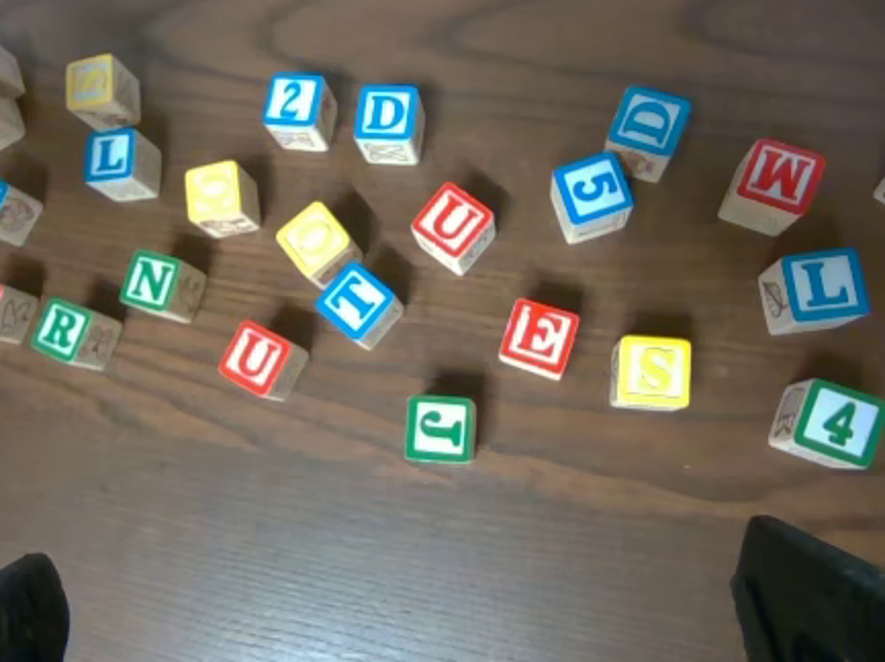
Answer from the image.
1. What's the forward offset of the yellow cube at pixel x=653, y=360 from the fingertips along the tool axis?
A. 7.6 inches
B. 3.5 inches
A. 7.6 inches
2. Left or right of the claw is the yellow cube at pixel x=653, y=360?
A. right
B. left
A. right
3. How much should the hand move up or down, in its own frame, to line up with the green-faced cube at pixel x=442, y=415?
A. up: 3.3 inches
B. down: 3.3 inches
B. down: 3.3 inches
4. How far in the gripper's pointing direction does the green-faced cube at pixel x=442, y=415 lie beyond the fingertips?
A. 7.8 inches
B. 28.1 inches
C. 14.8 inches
A. 7.8 inches
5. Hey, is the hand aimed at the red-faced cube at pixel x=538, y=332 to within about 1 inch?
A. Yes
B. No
B. No
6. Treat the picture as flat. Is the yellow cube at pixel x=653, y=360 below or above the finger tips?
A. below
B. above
B. above
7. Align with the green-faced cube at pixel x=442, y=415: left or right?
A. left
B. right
B. right
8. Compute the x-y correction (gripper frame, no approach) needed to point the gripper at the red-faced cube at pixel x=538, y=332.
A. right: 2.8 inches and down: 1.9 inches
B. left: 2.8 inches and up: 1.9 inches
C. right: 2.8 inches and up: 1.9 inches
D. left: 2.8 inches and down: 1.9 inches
A. right: 2.8 inches and down: 1.9 inches
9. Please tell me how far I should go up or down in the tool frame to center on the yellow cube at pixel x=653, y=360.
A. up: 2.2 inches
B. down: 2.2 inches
B. down: 2.2 inches
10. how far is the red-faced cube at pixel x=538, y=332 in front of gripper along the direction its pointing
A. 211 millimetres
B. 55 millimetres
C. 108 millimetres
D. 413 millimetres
A. 211 millimetres
